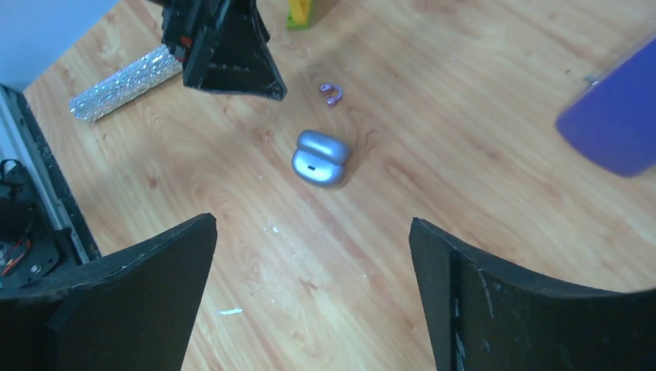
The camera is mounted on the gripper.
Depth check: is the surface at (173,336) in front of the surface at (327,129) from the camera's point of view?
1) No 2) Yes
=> 2
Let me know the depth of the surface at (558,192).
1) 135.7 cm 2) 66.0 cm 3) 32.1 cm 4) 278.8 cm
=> 3
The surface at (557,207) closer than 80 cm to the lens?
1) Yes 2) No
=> 1
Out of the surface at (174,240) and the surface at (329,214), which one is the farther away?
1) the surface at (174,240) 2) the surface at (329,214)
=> 2
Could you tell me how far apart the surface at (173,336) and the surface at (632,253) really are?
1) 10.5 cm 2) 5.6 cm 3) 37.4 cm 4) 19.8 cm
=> 3
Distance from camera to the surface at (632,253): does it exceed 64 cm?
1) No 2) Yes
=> 1
